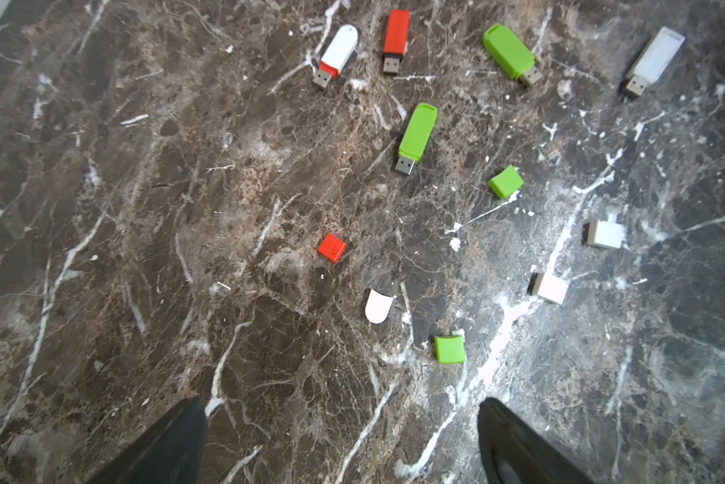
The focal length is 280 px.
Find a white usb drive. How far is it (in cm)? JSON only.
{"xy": [340, 48], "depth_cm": 23.7}
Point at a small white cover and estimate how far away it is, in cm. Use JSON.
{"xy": [377, 308], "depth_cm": 21.0}
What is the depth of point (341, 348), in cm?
21.5
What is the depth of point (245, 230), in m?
0.233
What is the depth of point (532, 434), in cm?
7.5
